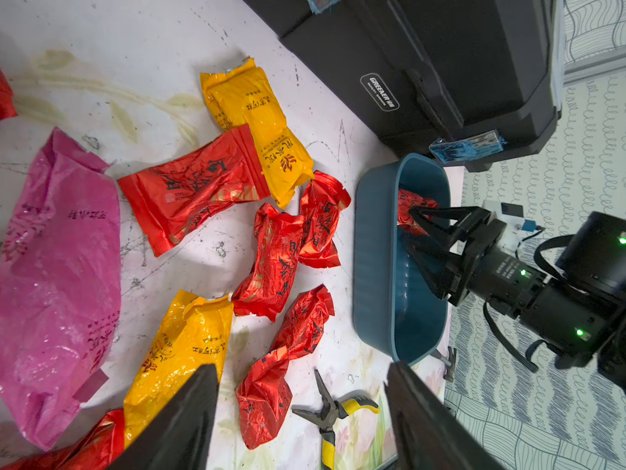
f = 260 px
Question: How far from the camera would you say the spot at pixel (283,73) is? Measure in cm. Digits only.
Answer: 26.4

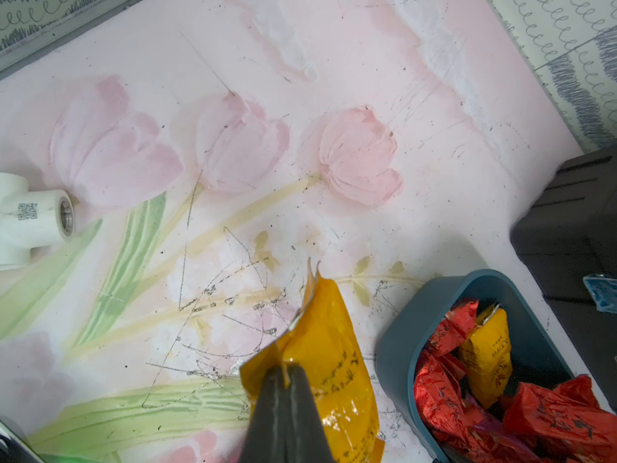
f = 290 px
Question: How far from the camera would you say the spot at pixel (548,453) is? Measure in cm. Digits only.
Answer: 29.6

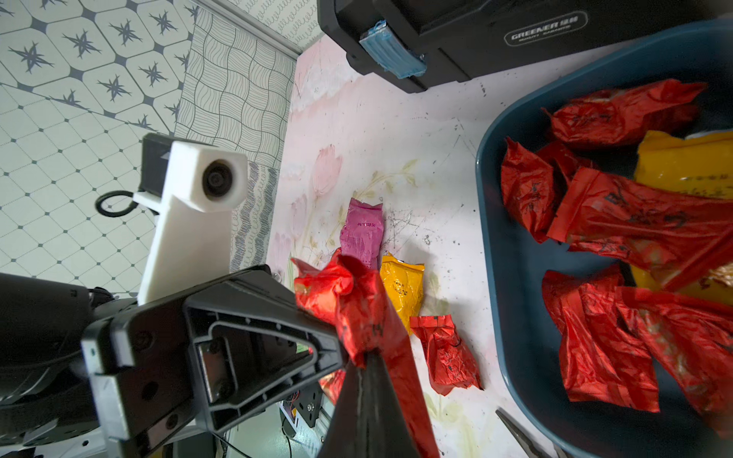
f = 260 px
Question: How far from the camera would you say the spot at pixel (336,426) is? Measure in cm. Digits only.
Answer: 6.4

